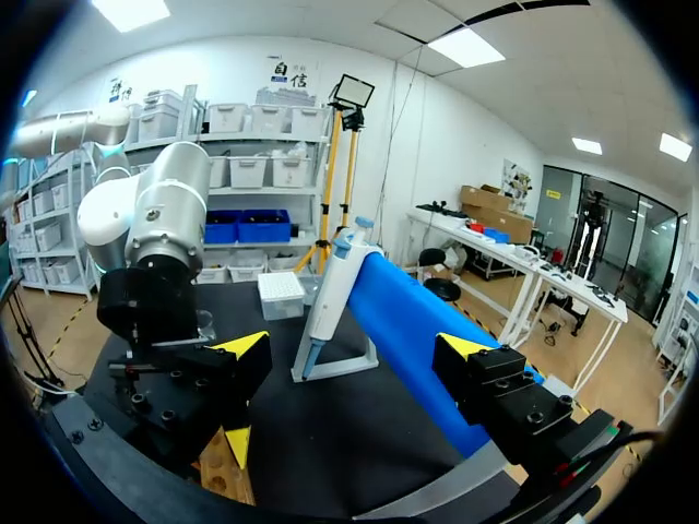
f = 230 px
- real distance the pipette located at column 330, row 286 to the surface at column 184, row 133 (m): 1.80
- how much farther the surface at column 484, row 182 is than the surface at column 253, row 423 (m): 2.92
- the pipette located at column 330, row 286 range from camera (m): 0.23
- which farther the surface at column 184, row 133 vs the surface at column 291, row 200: surface at column 291, row 200
